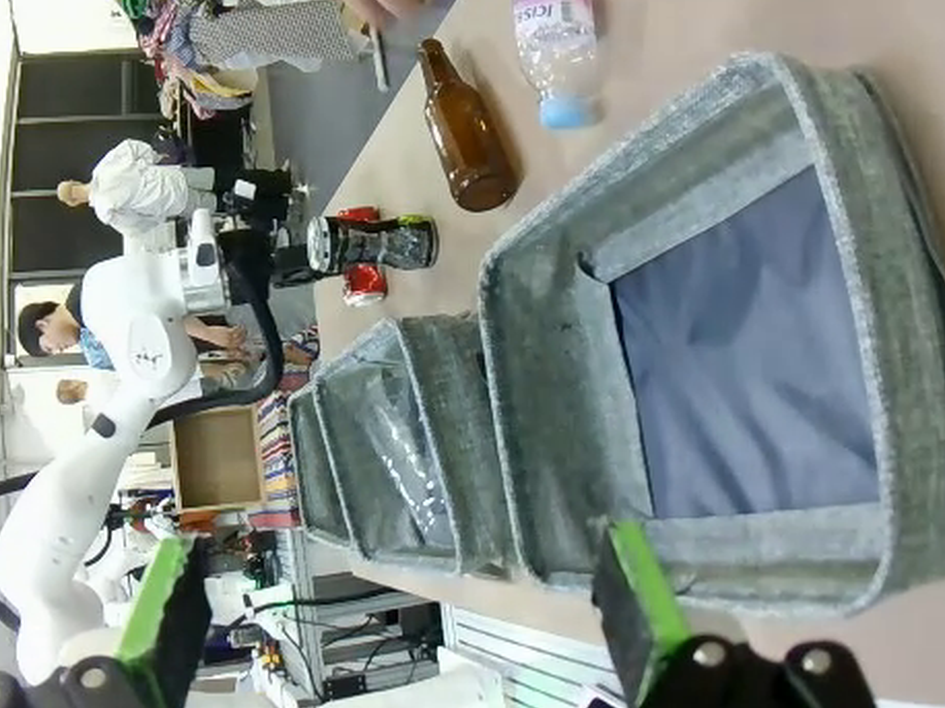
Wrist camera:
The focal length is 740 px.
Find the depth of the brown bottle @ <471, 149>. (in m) It's 0.601 metres away.
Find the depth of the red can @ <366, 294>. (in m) It's 0.974 metres away.
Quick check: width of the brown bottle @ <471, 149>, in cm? Somewhere near 5.0 centimetres.
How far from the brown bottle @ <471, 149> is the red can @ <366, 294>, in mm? Somewhere around 399 millimetres.
